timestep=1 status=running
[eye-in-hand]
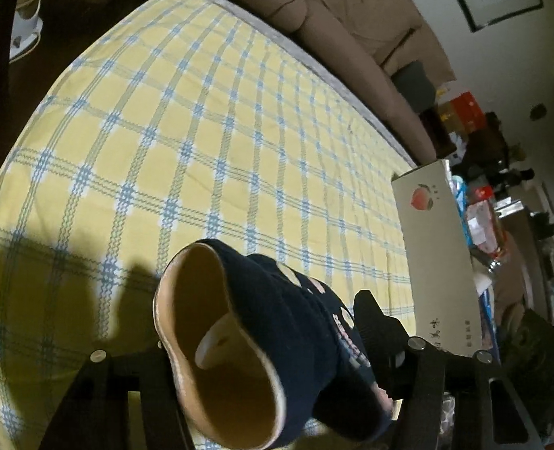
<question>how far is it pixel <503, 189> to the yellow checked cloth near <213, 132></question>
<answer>361.1 centimetres</answer>
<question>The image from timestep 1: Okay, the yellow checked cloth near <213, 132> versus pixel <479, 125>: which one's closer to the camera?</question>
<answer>The yellow checked cloth near <213, 132></answer>
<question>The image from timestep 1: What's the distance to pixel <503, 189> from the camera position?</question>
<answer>220.2 centimetres</answer>
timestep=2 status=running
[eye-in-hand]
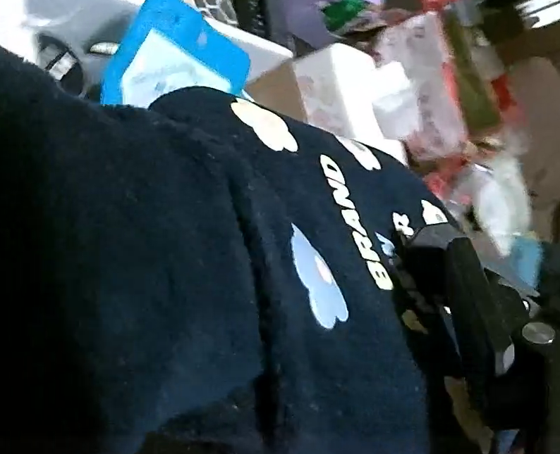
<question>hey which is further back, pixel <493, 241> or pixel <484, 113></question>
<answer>Pixel <493, 241></answer>
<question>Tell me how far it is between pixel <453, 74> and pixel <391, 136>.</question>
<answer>11.6 centimetres</answer>
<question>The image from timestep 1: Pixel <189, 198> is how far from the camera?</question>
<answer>14.9 centimetres</answer>
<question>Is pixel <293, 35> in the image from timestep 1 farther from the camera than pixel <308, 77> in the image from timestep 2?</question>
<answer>Yes</answer>
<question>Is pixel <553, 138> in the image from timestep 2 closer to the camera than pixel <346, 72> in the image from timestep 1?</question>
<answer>No</answer>
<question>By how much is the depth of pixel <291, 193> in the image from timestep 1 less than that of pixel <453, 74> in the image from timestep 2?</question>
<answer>25.2 centimetres</answer>
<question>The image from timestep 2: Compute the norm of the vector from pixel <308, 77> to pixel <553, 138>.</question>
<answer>136.6 centimetres</answer>
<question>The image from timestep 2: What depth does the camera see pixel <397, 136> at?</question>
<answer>46.1 centimetres</answer>
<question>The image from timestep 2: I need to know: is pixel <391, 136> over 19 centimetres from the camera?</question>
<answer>Yes</answer>
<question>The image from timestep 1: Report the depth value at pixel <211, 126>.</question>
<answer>17.8 centimetres</answer>
